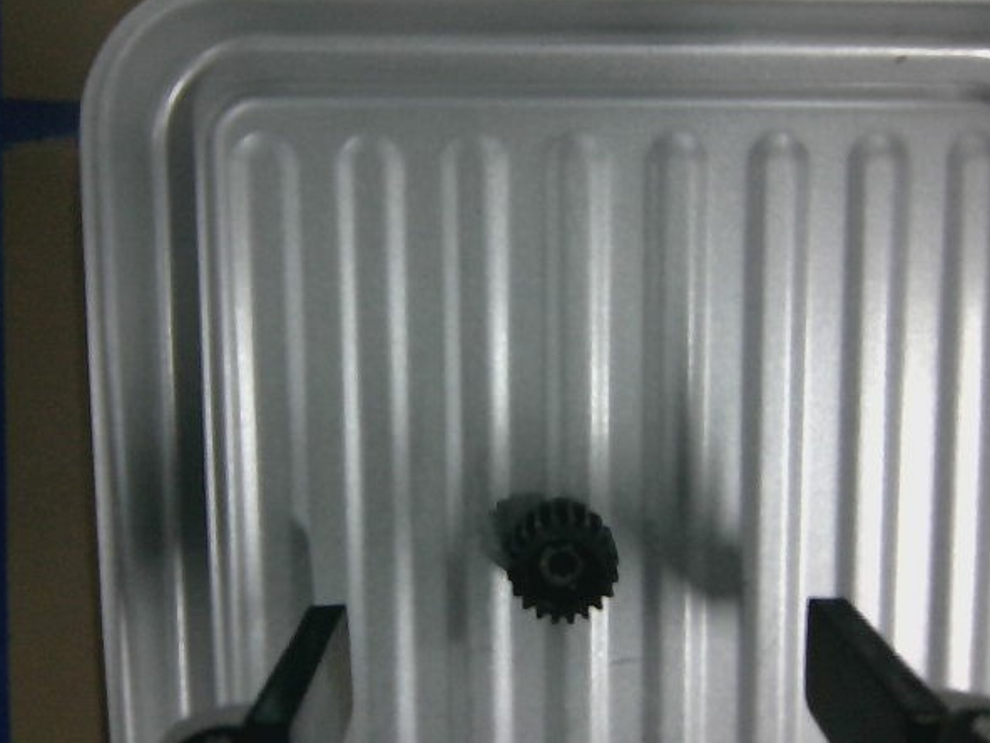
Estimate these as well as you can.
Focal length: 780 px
### displacement to the small black bearing gear at (557, 561), fingertip origin, gripper axes
Use a full sentence.
The displacement from the fingertips to the small black bearing gear at (557, 561) in the end-effector frame is 0.3 centimetres left, 1.6 centimetres up and 0.7 centimetres back.

### displacement to the ribbed silver tray at (136, 275), fingertip origin, gripper axes
Use a full sentence.
The displacement from the fingertips to the ribbed silver tray at (136, 275) in the end-effector frame is 8.5 centimetres left, 7.1 centimetres up and 0.2 centimetres back.

